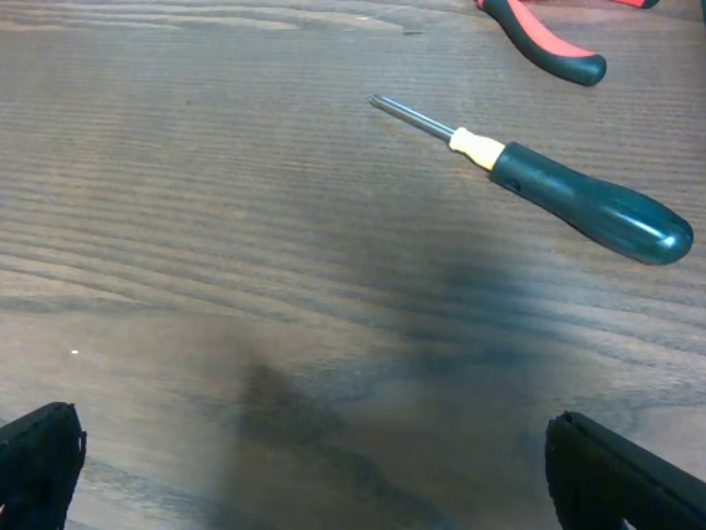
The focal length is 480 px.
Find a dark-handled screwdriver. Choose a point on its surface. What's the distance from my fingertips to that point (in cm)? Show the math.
Where the fingertips would meet: pixel (312, 435), depth ≈ 9.5 cm
Dark-handled screwdriver: pixel (612, 212), depth ≈ 18.0 cm
Ahead = object depth - fingertip depth = 18.0 - 9.5 = 8.5 cm
Right of the fingertips ≈ 11.3 cm
Down from the fingertips ≈ -5.4 cm
Straight-line distance = sqrt(ahead^2 + right^2 + down^2) = sqrt(8.5^2 + 11.3^2 + (-5.4)^2) = 15.1 cm
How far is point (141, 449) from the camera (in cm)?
17.8
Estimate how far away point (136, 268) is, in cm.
21.6
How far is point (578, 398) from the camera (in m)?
0.166
